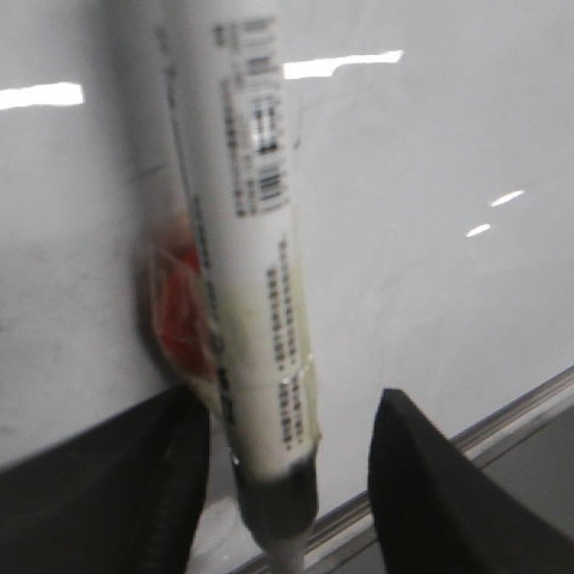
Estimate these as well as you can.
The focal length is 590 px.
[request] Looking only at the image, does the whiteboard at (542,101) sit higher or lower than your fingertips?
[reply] The whiteboard at (542,101) is higher in the image.
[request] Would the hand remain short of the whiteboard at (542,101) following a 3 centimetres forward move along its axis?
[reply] Yes
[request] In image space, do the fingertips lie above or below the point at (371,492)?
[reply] In the photo, the fingertips are above the point at (371,492).
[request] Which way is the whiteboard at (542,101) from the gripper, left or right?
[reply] Right, no doubt.
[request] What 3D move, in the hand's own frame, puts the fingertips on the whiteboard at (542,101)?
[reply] Go 7 centimetres right, 6 centimetres up and 6 centimetres forward.
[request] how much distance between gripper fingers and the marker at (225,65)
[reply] About 7 centimetres.
